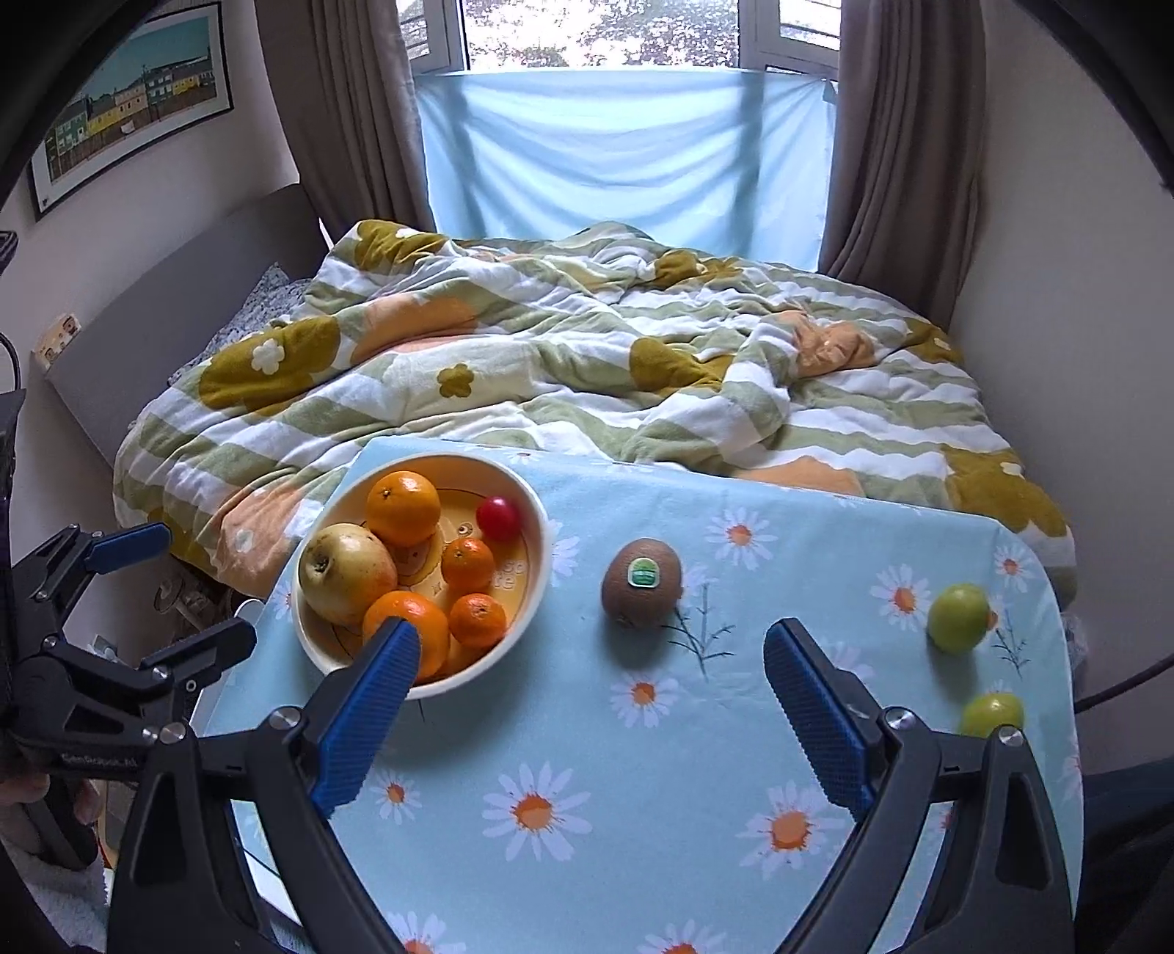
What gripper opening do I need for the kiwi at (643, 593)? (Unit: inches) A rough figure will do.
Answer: Somewhere near 2 inches.
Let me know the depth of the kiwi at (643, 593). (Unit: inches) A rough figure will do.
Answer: 11 inches.
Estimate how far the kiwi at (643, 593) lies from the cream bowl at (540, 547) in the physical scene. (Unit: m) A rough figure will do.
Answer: Approximately 0.07 meters.
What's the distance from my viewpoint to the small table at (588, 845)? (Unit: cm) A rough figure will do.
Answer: Depth: 20 centimeters.
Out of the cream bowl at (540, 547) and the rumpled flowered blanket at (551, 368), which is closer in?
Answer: The cream bowl sits closer.
